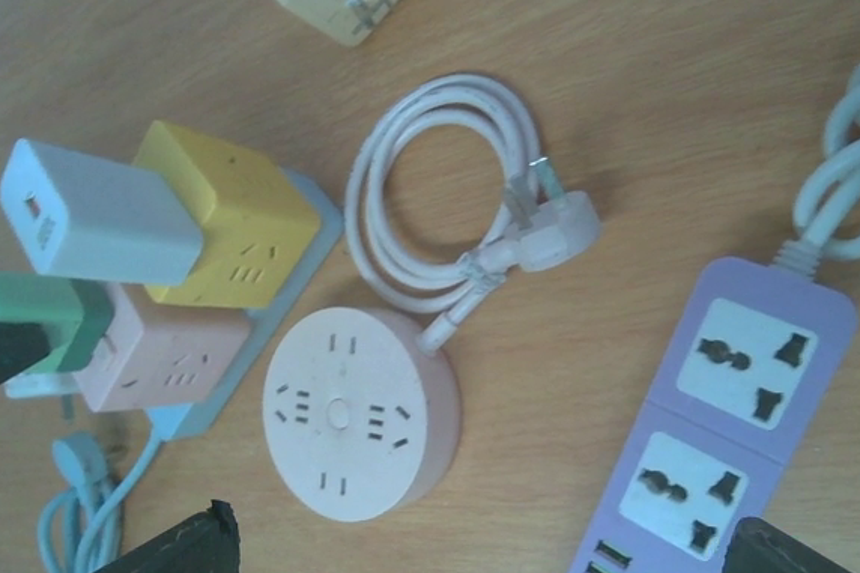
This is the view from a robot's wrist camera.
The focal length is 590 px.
Q: If the white charger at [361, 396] were turned to face away from the pink socket block at [160, 354], which way would it face in the image, left or right?
A: Right
Q: Relative to the yellow socket block at [257, 223], is the camera's pointing error a rightward one?
A: Yes
Q: Coming at the yellow socket block at [257, 223] from the side nearest the gripper: is that from the right or left in the image?
A: Right
Q: Reading across the image the way English is read, which one comes later, the pink socket block at [160, 354] or the white charger?
A: The white charger
Q: In a top-to-bottom list of what's in the photo, would the pink socket block at [160, 354] be placed after the yellow socket block at [257, 223]?
A: Yes
